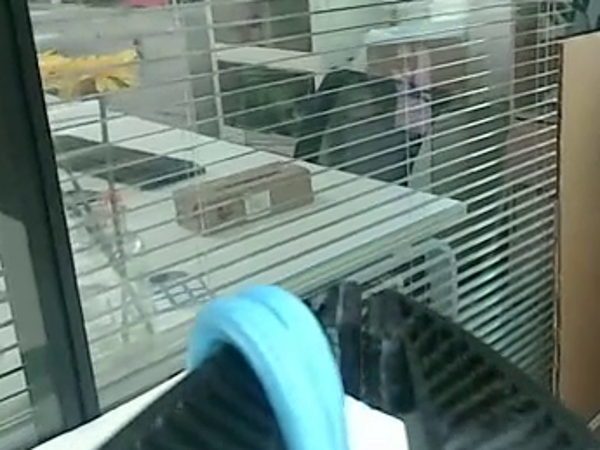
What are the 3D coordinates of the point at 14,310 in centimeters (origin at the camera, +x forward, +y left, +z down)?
(72.6, 24.4, 7.3)

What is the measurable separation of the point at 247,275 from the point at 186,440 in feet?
2.652

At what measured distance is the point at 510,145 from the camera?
1.173m

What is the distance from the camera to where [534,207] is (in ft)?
4.115

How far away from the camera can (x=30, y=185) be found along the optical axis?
70.5 centimetres

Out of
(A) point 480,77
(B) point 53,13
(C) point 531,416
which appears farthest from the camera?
(A) point 480,77

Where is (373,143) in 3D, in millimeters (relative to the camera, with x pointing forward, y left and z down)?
(991, -92, -104)

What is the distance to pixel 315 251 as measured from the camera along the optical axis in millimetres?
971

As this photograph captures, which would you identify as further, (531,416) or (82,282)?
(82,282)

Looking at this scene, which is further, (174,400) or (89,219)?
(89,219)

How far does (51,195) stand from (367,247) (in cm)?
43.1

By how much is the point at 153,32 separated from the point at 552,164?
2.457 feet

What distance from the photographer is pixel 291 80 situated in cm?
88.1

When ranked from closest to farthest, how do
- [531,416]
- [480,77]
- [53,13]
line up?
[531,416], [53,13], [480,77]

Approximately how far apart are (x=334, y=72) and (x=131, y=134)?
26.6cm

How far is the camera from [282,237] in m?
0.931

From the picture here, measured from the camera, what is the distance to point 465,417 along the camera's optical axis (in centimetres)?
10.1

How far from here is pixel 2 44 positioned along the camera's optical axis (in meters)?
0.660

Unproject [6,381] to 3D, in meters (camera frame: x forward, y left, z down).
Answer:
(0.736, 0.253, 0.136)

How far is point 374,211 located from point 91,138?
0.405 metres

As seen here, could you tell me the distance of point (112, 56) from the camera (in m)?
0.736

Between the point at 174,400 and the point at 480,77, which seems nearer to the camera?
the point at 174,400

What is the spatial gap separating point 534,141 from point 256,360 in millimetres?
1172
